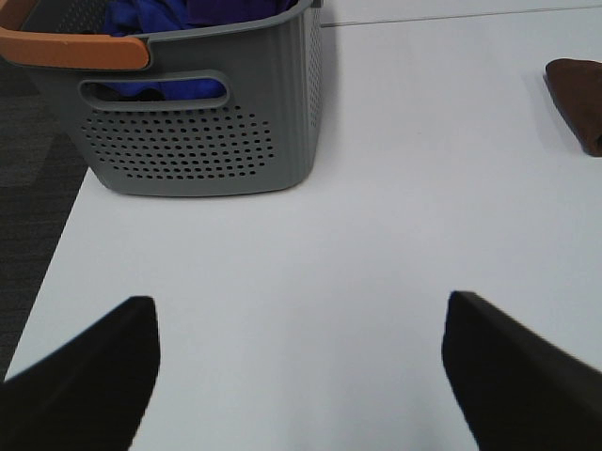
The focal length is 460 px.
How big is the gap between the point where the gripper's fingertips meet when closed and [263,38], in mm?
267

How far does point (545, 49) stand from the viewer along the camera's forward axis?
1.975 ft

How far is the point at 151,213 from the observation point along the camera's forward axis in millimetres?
478

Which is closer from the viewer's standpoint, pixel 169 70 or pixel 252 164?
pixel 169 70

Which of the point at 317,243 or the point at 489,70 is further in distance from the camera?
the point at 489,70

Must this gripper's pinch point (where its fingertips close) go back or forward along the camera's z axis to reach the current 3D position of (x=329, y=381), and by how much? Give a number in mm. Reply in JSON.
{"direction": "forward", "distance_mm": 236}

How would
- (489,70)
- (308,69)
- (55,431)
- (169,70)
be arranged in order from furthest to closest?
(489,70) > (308,69) > (169,70) > (55,431)

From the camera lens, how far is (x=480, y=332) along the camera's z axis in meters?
0.100

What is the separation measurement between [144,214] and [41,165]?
143.7 cm

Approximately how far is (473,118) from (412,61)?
0.129m

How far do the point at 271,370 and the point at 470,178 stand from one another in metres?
0.274

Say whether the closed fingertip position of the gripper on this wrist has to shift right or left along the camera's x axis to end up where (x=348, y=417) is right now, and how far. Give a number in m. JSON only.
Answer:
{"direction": "right", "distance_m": 0.036}

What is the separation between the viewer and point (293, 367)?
365 millimetres

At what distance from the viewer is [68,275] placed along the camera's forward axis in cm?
43.8

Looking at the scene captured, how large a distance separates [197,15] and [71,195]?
126.9 cm

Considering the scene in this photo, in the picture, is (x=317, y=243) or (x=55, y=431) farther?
(x=317, y=243)

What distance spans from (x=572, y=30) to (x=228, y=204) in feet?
1.689

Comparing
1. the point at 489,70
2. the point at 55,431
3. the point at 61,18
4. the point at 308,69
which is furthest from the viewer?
the point at 489,70

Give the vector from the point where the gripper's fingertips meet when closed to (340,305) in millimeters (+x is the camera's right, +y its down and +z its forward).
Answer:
(36, 54, 275)

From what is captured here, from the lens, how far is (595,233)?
422 millimetres

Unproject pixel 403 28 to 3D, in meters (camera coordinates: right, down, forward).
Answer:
(0.147, -0.249, 0.660)

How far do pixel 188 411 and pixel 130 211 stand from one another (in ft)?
0.713

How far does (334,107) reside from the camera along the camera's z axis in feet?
1.846

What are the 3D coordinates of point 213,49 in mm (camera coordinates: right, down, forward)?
(-62, -113, 337)

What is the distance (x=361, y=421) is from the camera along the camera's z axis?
1.106ft

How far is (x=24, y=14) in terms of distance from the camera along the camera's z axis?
0.411m

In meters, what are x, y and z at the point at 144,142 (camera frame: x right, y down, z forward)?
(-0.139, -0.056, 0.418)
